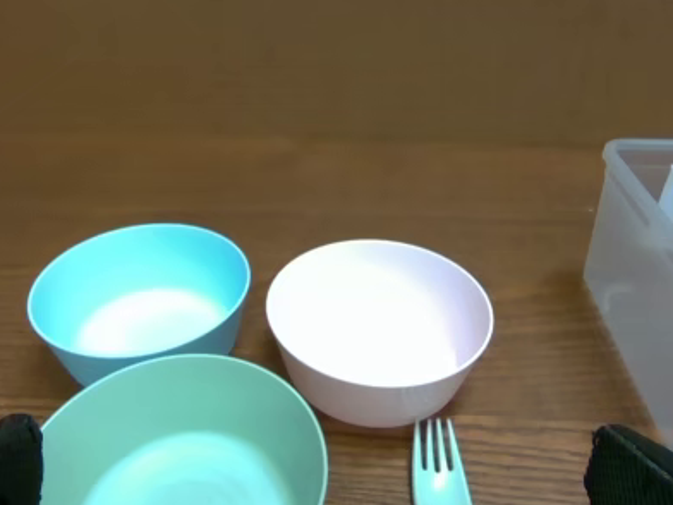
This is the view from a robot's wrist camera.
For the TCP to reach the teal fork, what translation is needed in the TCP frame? 5.5 centimetres right, 13.4 centimetres down, 10.2 centimetres forward
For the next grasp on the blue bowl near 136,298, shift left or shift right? Left
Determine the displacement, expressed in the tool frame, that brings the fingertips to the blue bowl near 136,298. 11.8 centimetres left, 11.6 centimetres down, 23.7 centimetres forward
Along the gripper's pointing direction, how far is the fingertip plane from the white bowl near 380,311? 22.1 centimetres
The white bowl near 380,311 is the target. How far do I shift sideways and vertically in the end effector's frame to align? 3.8 centimetres right, 11.6 centimetres down
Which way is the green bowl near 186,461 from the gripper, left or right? Left
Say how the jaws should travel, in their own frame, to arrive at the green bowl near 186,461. 6.2 centimetres left, 13.4 centimetres down, 12.0 centimetres forward
